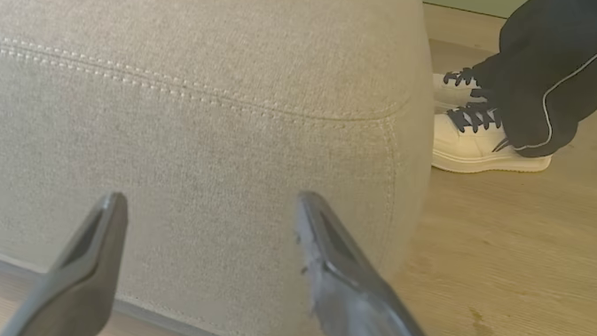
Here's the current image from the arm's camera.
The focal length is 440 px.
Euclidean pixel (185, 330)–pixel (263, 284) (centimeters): 15.7
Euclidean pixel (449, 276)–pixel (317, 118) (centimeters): 47.5
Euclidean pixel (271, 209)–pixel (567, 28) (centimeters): 61.1
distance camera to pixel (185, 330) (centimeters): 43.5
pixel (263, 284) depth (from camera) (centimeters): 33.1
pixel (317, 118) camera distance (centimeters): 27.8
